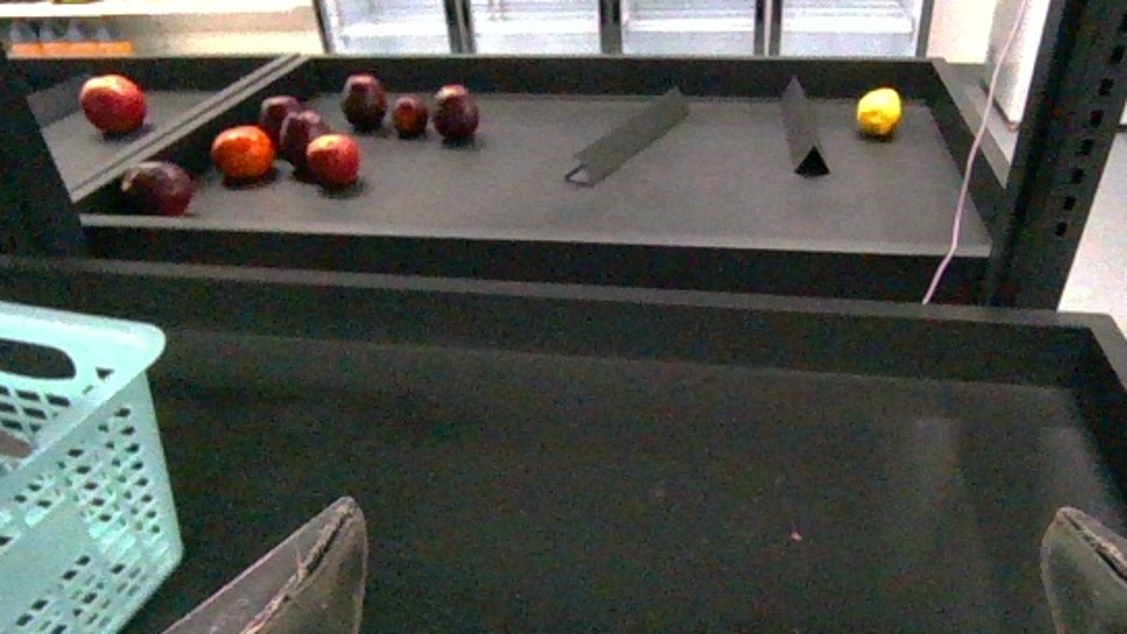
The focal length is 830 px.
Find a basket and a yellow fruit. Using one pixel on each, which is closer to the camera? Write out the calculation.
Basket: pixel (67, 467), depth: about 47.0 cm
Yellow fruit: pixel (879, 110), depth: about 131.0 cm
Comparison: 47.0 < 131.0
Closer: basket
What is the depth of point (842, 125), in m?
1.38
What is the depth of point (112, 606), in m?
0.53
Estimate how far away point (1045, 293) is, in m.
0.77
